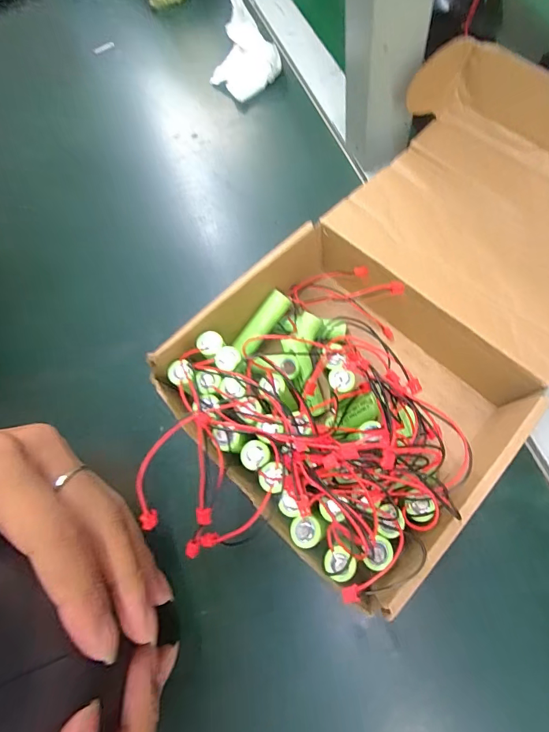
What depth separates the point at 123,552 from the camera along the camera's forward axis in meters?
0.196

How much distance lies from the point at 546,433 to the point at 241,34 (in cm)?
42.0

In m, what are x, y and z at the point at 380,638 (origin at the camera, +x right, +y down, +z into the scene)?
(0.061, 0.143, 0.224)

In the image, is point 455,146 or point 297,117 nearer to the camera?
point 455,146

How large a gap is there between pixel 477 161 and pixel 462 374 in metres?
0.144

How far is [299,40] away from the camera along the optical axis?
0.365 m

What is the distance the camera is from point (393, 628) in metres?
0.224

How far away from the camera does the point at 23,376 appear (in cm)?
29.1

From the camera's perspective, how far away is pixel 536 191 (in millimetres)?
221

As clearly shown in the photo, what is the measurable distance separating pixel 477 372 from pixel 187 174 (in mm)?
298

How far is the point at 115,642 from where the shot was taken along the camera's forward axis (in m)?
0.176

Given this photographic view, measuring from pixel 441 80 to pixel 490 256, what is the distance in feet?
0.399

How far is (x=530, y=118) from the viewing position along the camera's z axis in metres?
0.212

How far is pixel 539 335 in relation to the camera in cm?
19.1

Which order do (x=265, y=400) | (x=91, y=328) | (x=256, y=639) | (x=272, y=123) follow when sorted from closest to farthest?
(x=265, y=400), (x=256, y=639), (x=91, y=328), (x=272, y=123)

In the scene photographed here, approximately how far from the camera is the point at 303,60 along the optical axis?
14.17 inches

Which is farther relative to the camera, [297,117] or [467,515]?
[297,117]

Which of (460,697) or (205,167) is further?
(205,167)

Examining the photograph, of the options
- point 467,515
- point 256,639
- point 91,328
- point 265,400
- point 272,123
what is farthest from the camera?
point 272,123

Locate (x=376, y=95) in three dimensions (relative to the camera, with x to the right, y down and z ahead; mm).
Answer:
(74, -195, 249)

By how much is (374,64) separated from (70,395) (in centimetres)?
29.4

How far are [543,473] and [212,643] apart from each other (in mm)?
206

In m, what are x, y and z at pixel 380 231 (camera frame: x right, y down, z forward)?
(0.067, -0.086, 0.226)
